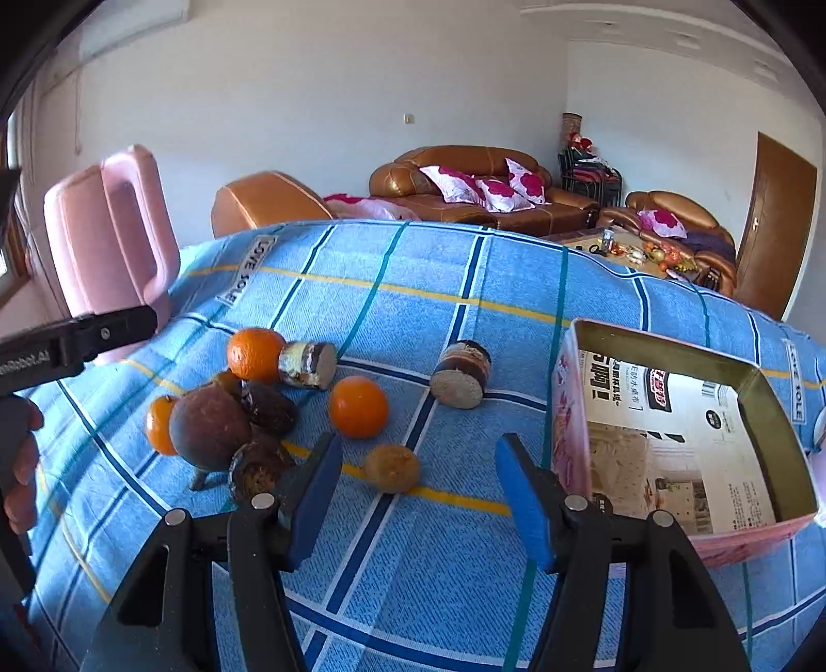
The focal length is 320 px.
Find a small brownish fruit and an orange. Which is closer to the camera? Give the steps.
Small brownish fruit: at (392, 468), depth ≈ 14.5 cm
Orange: at (358, 406), depth ≈ 16.9 cm
Depths: 14.5 < 16.9
Closer to the camera: small brownish fruit
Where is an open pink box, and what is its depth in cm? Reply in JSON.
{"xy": [568, 413], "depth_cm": 14.9}
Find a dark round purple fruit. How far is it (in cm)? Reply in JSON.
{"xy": [208, 426], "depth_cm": 13.3}
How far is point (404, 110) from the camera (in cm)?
201.7
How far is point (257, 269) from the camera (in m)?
0.302
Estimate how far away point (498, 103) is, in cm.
240.8
